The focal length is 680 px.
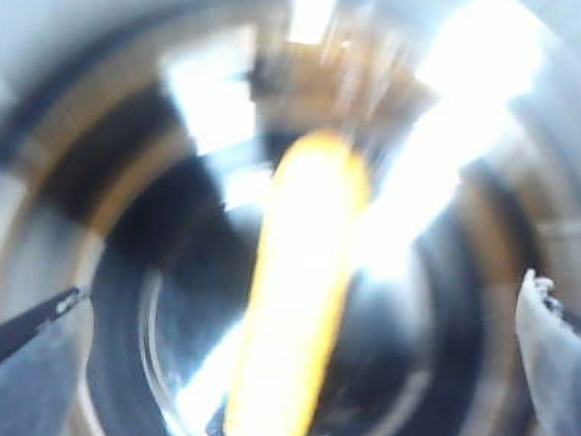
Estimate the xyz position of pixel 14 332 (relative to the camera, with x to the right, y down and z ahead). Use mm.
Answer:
(-43, 18, 110)

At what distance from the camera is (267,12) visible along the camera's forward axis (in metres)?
0.29

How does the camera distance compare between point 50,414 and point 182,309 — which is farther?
point 182,309

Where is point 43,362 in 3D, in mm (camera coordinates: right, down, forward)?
(-38, 22, 109)

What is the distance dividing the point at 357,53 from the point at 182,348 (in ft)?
0.50

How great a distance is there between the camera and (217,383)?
308 millimetres

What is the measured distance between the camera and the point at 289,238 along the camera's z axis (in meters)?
0.29

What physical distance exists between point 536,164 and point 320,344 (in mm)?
115

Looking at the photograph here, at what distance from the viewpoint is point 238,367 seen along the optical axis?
30.1cm

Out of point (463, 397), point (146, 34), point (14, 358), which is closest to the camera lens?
point (14, 358)

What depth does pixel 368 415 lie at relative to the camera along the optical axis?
1.006ft

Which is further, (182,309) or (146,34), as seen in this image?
(182,309)

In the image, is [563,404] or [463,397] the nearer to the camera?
[563,404]

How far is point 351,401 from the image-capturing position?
1.013 ft

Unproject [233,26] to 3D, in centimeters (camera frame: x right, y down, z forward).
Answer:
(-2.4, -8.1, 28.5)

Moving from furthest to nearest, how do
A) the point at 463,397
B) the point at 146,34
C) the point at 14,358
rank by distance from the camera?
the point at 463,397, the point at 146,34, the point at 14,358

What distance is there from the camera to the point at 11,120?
248mm

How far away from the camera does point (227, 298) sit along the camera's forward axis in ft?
1.03

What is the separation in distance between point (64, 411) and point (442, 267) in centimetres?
20.8

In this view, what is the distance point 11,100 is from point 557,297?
0.724 ft

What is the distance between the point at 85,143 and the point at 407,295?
0.16 meters

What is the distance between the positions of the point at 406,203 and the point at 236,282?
86 millimetres

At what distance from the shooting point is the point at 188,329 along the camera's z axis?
312 mm
